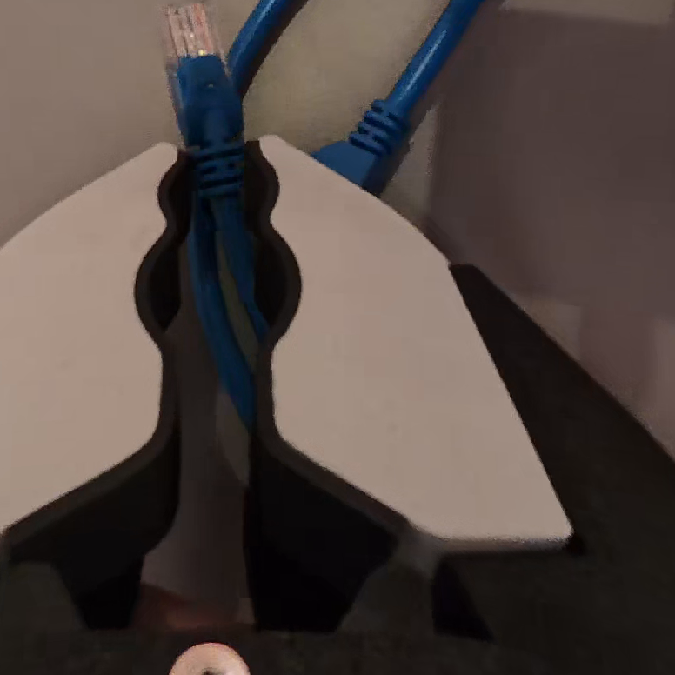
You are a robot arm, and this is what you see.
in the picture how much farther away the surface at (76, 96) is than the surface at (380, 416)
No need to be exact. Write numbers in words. Sixty-six millimetres
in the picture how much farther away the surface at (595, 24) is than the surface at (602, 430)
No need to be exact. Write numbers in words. Sixty-six millimetres
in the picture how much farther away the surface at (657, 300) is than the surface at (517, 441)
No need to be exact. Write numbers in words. Sixty-nine millimetres
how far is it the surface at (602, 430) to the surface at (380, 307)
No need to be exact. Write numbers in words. Twenty-seven millimetres
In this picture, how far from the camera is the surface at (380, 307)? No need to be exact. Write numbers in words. Ninety-one millimetres
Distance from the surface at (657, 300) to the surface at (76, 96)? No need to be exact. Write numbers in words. One hundred twenty-seven millimetres
